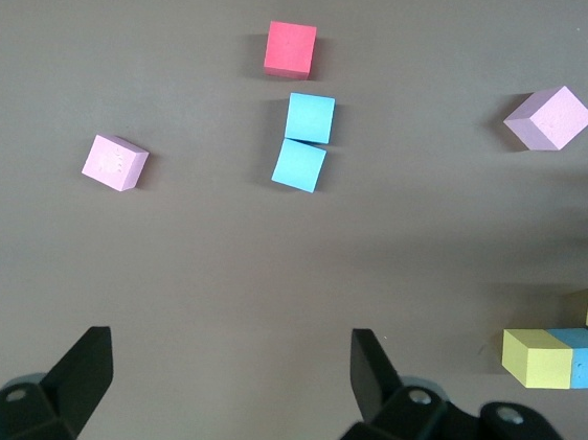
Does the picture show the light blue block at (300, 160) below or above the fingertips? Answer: The light blue block at (300, 160) appears above the fingertips in the picture.
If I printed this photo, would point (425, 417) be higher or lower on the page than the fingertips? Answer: Point (425, 417) is lower in the photo.
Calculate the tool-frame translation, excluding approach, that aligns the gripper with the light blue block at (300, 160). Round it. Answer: Move the gripper 7 cm right and 8 cm up.
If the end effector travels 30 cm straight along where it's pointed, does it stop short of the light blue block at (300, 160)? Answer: Yes
